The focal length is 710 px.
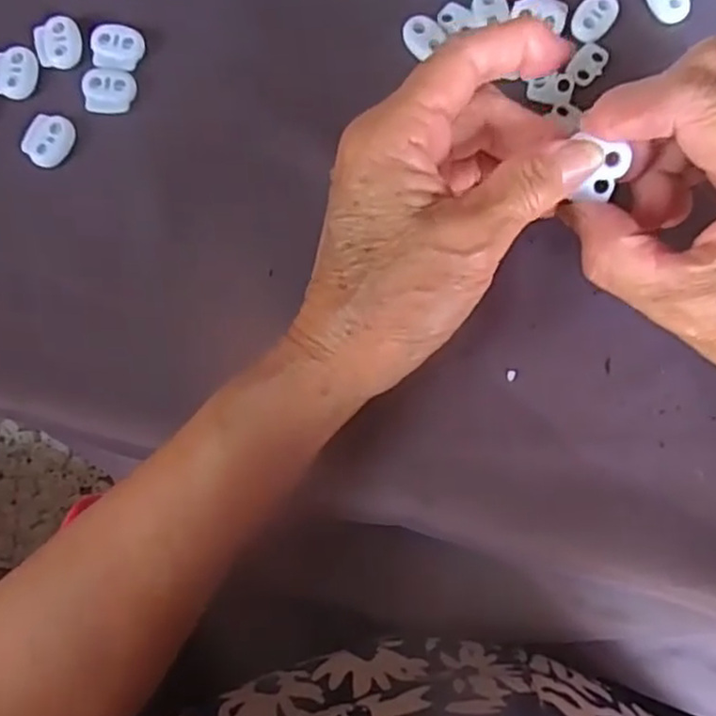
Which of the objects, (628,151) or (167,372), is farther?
(167,372)

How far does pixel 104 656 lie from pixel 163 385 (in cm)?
10.4

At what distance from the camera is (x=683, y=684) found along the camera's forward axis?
332 mm

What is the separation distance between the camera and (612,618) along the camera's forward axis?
31.4 centimetres

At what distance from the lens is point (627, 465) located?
28.4 cm

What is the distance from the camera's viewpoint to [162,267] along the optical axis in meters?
0.298

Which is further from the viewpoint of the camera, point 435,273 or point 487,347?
point 487,347

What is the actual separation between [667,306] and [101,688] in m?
0.229

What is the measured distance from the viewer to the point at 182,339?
0.964ft

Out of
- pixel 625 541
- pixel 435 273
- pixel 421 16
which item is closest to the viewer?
pixel 435 273

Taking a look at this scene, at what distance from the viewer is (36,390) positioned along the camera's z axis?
0.284 metres

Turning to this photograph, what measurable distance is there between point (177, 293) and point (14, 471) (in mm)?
611

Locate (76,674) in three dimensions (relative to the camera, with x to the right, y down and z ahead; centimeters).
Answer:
(-9.4, 10.5, 23.3)

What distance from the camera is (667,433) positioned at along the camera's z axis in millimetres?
286

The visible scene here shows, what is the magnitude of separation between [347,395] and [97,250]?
0.134 metres

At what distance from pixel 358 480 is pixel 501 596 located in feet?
0.341

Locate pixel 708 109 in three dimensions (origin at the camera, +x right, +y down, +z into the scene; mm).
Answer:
(101, -71, 209)

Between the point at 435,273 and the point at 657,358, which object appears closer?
the point at 435,273

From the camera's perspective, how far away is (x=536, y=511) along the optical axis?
0.921 feet

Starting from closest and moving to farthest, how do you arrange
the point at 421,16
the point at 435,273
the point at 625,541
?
the point at 435,273, the point at 625,541, the point at 421,16

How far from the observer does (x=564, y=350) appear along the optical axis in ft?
0.956

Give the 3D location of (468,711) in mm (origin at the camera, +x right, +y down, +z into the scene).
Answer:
(45, 144, 287)

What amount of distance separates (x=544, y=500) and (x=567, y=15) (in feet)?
0.669
